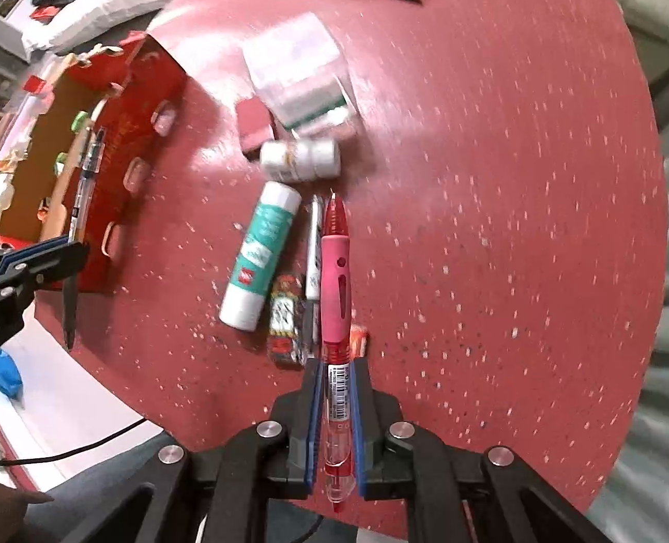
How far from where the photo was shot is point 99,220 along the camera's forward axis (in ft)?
0.905

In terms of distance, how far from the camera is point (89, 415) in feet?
3.227

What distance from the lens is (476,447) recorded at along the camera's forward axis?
20.6 cm

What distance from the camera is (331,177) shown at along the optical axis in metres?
0.258

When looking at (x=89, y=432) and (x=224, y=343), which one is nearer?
(x=224, y=343)

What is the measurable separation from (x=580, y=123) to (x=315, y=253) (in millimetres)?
284

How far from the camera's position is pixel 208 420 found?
0.258 metres

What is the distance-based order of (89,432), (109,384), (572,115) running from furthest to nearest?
(89,432) → (109,384) → (572,115)

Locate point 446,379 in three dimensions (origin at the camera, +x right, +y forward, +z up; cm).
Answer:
(8.4, 22.0, -8.1)

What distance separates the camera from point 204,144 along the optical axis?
0.295 meters

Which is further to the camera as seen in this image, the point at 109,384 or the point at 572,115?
the point at 109,384

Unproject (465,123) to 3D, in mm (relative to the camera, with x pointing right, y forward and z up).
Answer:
(112, 239, 129)

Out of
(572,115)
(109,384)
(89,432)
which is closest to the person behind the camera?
(572,115)

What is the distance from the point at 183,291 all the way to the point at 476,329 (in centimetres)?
25.7

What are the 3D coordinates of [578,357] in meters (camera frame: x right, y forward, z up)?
(0.197, 0.196, -0.067)

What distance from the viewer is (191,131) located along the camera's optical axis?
0.303 meters

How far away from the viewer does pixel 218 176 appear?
0.934 ft

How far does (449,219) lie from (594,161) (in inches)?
6.46

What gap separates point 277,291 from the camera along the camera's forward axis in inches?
9.77

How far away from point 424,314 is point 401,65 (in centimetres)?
23.3

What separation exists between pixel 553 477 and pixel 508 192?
9.79 inches

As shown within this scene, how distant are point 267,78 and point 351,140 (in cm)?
9.3
